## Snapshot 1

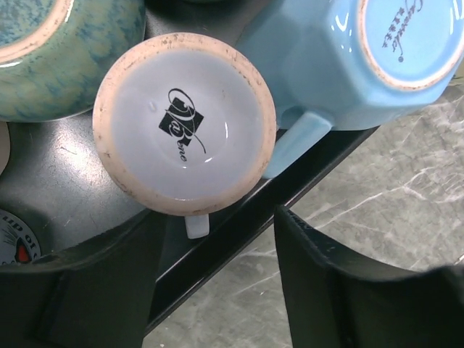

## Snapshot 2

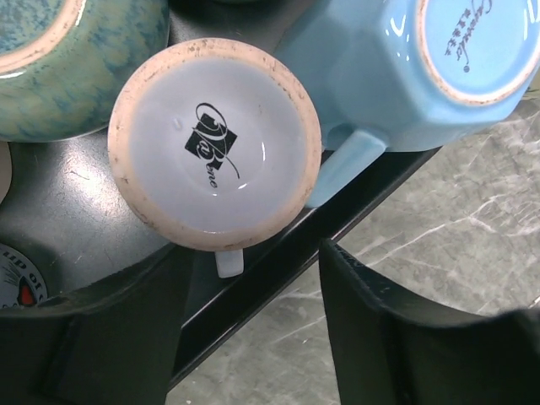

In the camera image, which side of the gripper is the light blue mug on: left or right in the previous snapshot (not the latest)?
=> right
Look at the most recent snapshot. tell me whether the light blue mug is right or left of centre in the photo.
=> right
